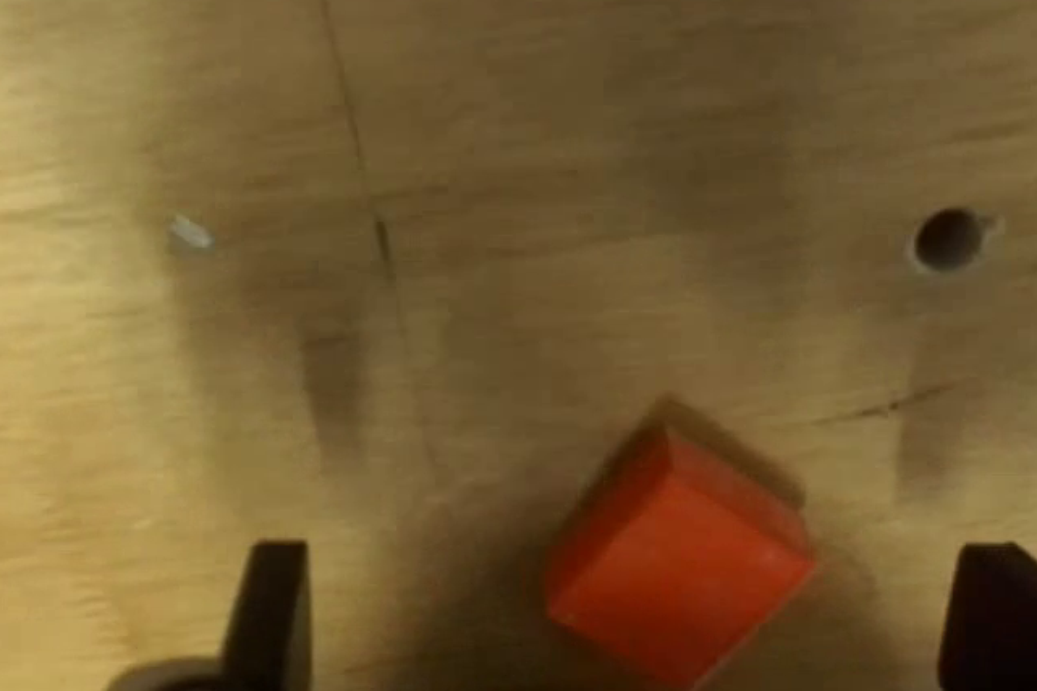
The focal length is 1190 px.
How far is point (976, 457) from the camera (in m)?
0.186
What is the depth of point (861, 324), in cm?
17.7
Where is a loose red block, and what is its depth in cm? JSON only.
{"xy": [681, 570], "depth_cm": 18.1}
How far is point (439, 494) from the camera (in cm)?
19.7
